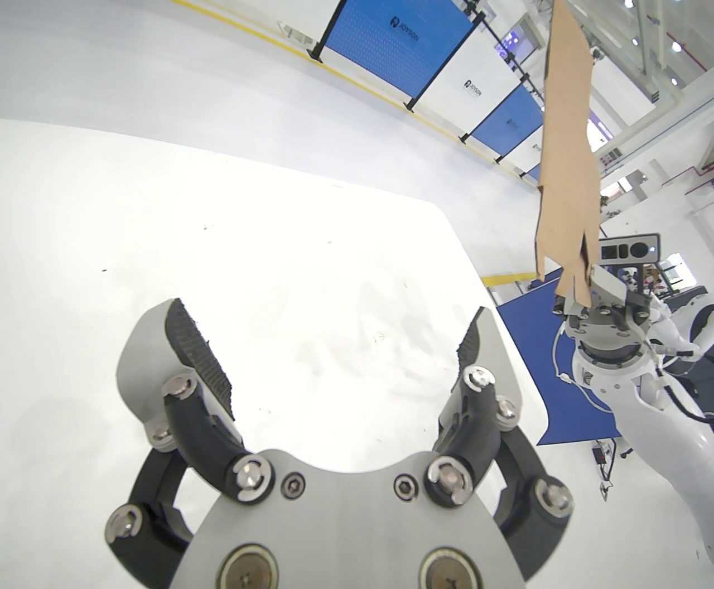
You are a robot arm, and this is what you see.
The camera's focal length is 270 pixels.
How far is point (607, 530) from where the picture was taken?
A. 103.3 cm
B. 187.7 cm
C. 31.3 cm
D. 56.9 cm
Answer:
B
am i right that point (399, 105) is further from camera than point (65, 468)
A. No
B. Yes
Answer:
B
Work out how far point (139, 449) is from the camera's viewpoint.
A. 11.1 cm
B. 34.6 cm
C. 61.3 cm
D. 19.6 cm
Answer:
D
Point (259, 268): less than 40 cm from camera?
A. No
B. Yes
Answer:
B
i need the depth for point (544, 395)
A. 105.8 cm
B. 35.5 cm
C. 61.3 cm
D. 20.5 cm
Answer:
A
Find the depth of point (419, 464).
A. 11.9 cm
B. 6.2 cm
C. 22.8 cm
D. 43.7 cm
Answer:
B
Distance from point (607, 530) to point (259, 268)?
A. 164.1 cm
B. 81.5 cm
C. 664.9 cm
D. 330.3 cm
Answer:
D
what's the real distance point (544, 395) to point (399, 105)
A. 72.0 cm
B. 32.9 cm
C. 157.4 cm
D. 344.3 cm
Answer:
D
